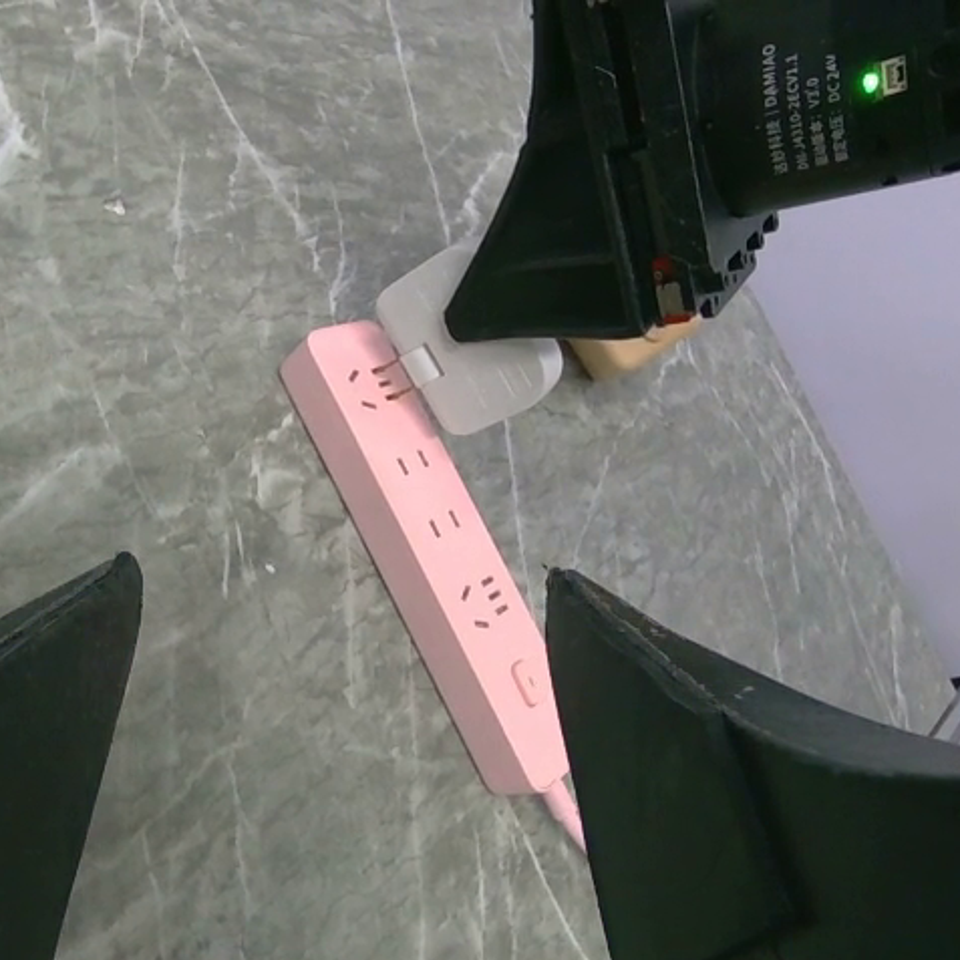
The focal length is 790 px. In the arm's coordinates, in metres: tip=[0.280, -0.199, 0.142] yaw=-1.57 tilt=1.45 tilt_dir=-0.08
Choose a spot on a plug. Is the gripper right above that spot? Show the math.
Plug: at (480, 383)
Spot straight below the gripper: (107, 718)
Error right in the image: about 0.091 m
Error up in the image: about 0.123 m
Image right, in the arm's axes = (cos(yaw), sin(yaw)) = (cos(-1.57), sin(-1.57)) = (0.001, -1.000)
Image up, in the arm's axes = (-sin(yaw), cos(yaw)) = (1.000, 0.001)
Move = error right * image right + error up * image up = 0.091 * (0.001, -1.000) + 0.123 * (1.000, 0.001) = (0.123, -0.091) m
Target = tip + move = (0.280, -0.199) + (0.123, -0.091) = (0.403, -0.290) m
Length of the move = sqrt(0.123^2 + (-0.091)^2) = 0.153 m
Lined up (within 0.02 m)? 0.153 >= 0.02, so no
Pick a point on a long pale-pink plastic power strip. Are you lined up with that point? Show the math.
Long pale-pink plastic power strip: at (425, 534)
Spot straight below the gripper: (107, 718)
Error right in the image: about 0.102 m
Error up in the image: about 0.083 m
Image right, in the arm's axes = (cos(yaw), sin(yaw)) = (cos(-1.57), sin(-1.57)) = (0.001, -1.000)
Image up, in the arm's axes = (-sin(yaw), cos(yaw)) = (1.000, 0.001)
Move = error right * image right + error up * image up = 0.102 * (0.001, -1.000) + 0.083 * (1.000, 0.001) = (0.083, -0.102) m
Target = tip + move = (0.280, -0.199) + (0.083, -0.102) = (0.363, -0.301) m
Length of the move = sqrt(0.083^2 + (-0.102)^2) = 0.132 m
Lined up (within 0.02 m)? 0.132 >= 0.02, so no
